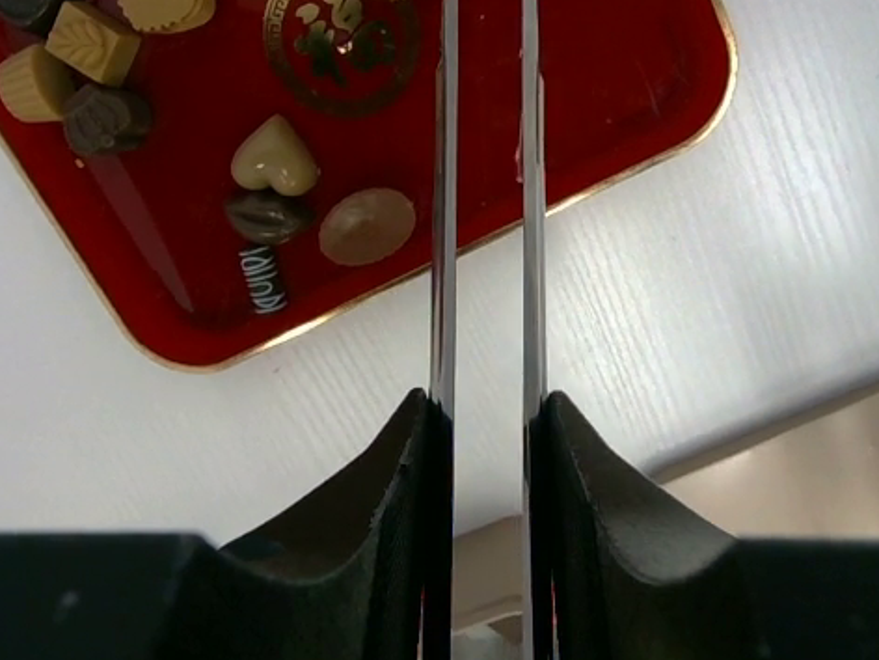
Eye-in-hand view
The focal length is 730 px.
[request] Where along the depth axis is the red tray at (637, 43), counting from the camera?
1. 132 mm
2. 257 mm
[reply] 2
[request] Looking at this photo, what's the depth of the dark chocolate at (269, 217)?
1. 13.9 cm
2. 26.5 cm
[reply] 2
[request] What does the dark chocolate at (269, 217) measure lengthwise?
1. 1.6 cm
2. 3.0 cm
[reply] 2
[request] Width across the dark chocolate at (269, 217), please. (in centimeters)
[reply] 2.0 cm
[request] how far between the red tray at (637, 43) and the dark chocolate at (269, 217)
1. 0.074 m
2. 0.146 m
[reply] 2
